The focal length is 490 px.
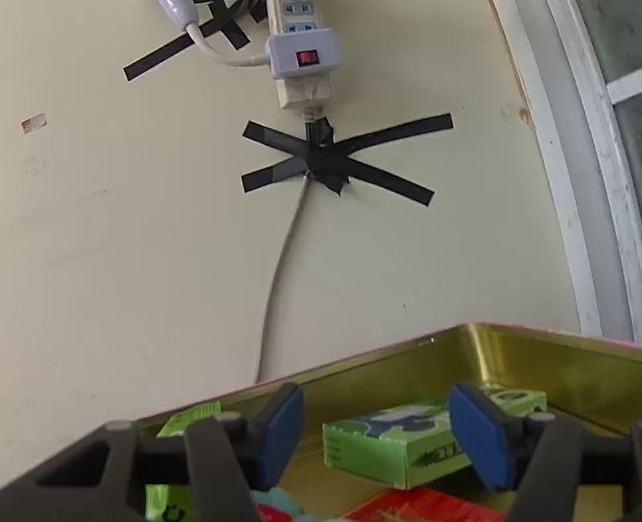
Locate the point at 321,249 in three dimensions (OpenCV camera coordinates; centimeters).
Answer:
(0.0, -1.2, 50.1)

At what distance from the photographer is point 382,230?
50.8 centimetres

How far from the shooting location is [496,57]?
52.8 centimetres

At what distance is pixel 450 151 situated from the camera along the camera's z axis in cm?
51.8

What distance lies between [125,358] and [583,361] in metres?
0.422

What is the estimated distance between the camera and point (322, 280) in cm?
50.1

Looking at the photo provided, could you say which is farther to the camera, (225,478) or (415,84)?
(415,84)

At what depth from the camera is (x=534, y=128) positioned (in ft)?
1.725

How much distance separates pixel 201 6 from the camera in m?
0.494

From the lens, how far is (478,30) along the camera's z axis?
52.6 centimetres

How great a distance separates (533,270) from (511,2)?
1.038ft

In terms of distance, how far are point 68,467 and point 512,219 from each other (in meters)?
0.525

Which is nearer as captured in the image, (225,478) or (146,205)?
(225,478)

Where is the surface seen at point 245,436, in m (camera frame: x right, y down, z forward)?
(-0.017, 0.038, 0.103)

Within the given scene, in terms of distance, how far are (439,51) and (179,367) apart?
1.459ft

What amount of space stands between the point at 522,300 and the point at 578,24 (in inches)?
12.64

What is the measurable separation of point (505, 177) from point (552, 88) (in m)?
0.118

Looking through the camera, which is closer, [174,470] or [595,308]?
[174,470]

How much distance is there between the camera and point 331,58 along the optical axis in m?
0.444

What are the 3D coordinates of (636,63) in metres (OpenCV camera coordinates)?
(0.306, -0.204, 0.393)

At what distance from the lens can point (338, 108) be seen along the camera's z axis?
19.93 inches
